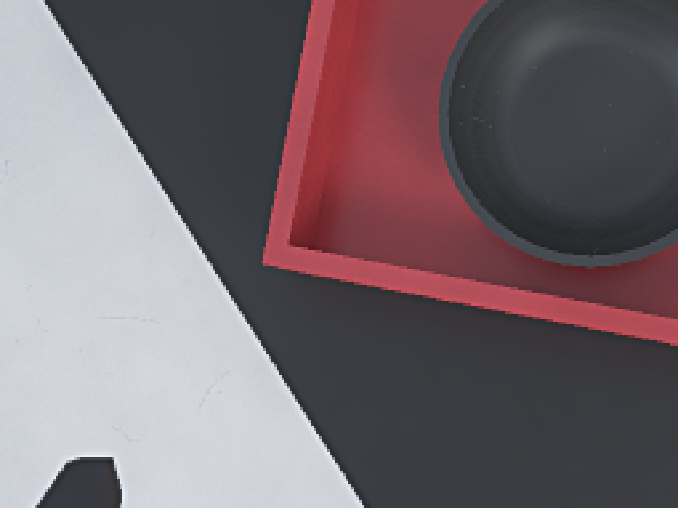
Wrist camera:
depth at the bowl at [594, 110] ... 0.32 meters
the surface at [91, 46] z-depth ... 0.36 meters
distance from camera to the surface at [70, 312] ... 0.36 meters
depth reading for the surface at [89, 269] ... 0.36 meters
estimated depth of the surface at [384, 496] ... 0.33 meters
